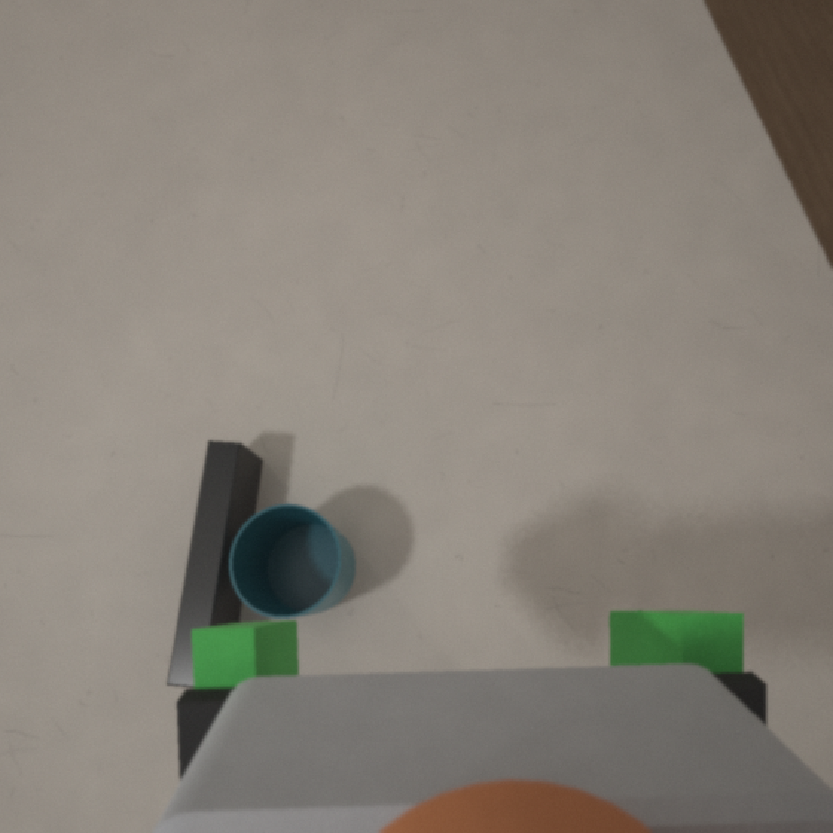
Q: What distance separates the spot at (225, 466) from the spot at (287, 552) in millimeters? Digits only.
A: 48
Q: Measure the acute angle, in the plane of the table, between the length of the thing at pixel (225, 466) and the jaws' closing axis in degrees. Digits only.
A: 84
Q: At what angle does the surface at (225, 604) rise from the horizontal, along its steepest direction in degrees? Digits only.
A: 90
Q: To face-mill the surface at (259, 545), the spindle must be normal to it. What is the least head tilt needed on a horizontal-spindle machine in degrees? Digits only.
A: 2
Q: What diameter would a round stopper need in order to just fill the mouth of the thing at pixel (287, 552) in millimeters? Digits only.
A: 38
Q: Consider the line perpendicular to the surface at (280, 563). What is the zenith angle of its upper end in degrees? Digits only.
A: 0
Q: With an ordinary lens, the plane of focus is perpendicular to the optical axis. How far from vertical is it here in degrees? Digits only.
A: 74
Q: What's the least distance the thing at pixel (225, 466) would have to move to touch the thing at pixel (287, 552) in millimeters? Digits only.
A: 7
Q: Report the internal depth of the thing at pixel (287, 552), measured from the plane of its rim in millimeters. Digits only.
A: 43
